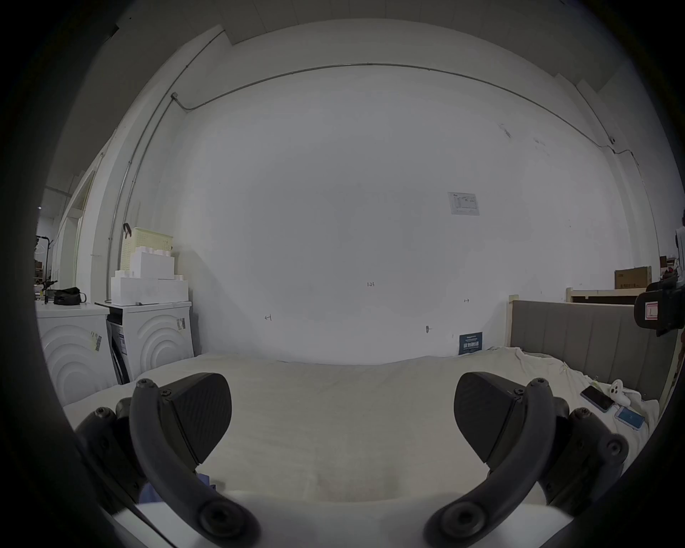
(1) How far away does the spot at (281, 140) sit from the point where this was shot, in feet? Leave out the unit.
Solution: 4
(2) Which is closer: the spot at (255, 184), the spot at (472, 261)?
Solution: spot at (472, 261)
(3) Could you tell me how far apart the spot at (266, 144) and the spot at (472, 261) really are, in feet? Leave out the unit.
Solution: 6
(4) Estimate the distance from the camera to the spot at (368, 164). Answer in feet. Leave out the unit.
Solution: 4
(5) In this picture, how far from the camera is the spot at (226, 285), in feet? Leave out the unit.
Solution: 4
